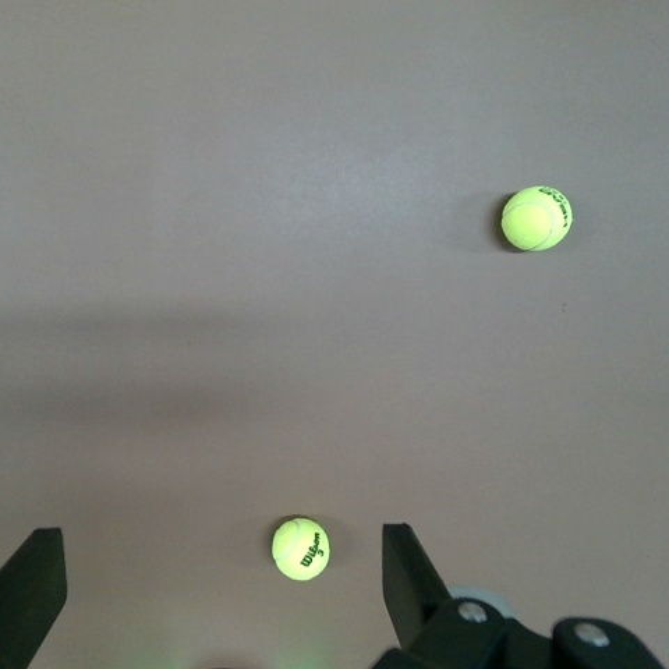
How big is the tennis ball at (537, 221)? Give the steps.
Physical size ≈ 6.6 cm
Opposite edges: (537, 186), (537, 250)
Size in the image = 250 - 186 = 64 px
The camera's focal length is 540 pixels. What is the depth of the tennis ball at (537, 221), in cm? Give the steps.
Distance = focal length × physical size / size in the image = 540 × 6.6 / 64 = 55.7 cm
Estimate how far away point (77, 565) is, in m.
0.690
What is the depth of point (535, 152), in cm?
58.5
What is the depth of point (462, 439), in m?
0.648
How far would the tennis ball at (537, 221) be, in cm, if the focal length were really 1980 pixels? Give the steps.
Distance = focal length × physical size / size in the image = 1980 × 6.6 / 64 = 204.2 cm
